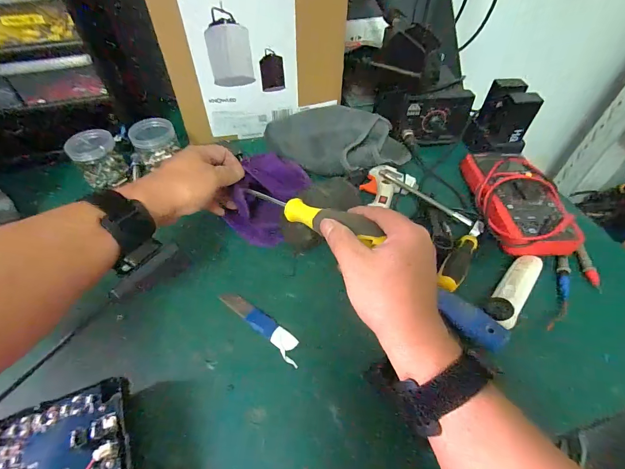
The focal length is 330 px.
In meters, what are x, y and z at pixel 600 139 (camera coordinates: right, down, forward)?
(0.939, -0.308, 1.088)

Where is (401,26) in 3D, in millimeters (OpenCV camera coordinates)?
(127, -298, 478)

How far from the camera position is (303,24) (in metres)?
0.461

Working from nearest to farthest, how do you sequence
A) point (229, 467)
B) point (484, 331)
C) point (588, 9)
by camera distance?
point (229, 467), point (484, 331), point (588, 9)

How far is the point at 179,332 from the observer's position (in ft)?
1.131

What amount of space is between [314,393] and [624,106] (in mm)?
1284

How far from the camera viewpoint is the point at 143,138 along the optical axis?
1.571 feet

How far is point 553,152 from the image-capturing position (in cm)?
112.8

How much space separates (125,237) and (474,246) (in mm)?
376

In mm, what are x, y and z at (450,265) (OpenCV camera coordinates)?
(163, 37, 386)

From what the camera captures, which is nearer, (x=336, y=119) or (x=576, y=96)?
(x=336, y=119)

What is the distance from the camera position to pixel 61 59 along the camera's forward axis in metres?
0.439

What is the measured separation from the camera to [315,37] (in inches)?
18.90

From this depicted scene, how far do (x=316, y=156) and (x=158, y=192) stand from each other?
260 millimetres

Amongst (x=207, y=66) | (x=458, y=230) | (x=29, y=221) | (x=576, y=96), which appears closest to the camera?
(x=29, y=221)

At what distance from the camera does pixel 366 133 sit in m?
0.499

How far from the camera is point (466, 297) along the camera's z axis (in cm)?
35.8

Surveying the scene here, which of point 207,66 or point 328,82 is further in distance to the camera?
point 328,82

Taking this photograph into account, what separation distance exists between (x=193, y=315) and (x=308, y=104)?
38.3 centimetres

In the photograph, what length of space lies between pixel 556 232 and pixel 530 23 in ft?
2.791

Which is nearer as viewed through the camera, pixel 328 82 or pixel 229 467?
pixel 229 467

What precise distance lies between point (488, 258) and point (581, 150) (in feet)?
3.538

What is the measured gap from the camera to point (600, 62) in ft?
3.231
